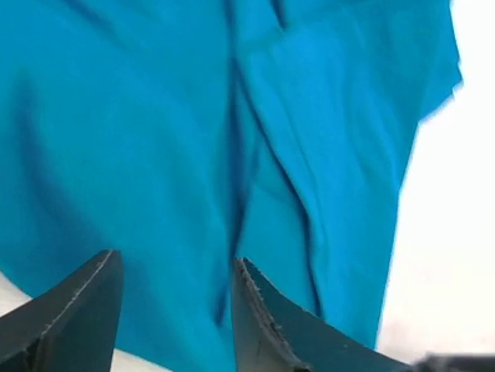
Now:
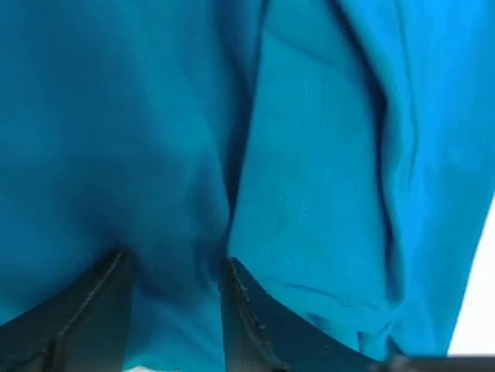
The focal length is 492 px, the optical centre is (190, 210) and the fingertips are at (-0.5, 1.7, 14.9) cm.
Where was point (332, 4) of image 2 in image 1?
[277, 163]
